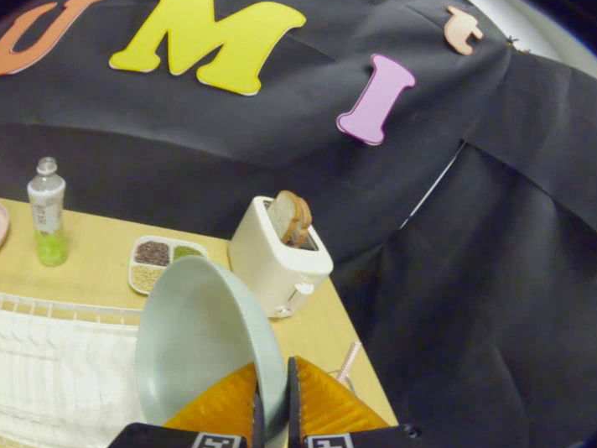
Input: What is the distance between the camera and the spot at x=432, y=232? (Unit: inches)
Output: Approx. 33.8 in.
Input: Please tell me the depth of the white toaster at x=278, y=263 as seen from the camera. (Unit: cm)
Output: Approx. 43.9 cm.
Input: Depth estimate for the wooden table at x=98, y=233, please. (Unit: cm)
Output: Approx. 48.8 cm.
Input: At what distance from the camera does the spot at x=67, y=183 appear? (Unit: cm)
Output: Approx. 47.4 cm.
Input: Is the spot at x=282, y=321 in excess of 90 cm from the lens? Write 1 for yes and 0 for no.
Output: 0
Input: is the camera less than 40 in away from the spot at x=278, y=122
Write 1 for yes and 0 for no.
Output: 1
